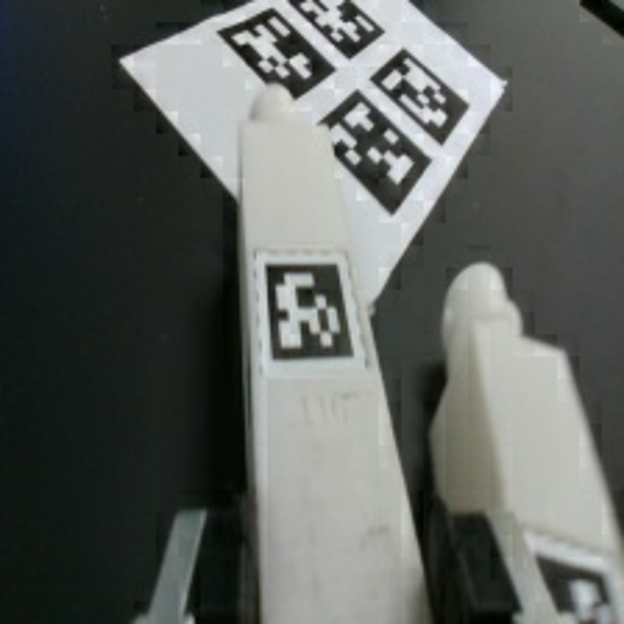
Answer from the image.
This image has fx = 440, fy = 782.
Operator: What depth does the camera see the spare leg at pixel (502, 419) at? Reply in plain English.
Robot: Its depth is about 11.1 cm.
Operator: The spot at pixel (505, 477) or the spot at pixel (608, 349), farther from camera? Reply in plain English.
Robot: That would be the spot at pixel (608, 349).
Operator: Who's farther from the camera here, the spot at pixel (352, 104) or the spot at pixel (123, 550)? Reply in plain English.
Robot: The spot at pixel (352, 104), I'd say.
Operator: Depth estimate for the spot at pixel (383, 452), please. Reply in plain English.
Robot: Looks like 8.7 cm.
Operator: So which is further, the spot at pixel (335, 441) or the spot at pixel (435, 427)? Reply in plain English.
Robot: The spot at pixel (435, 427) is deeper.
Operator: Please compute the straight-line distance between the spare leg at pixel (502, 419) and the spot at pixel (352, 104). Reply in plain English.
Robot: I get 14.9 cm.
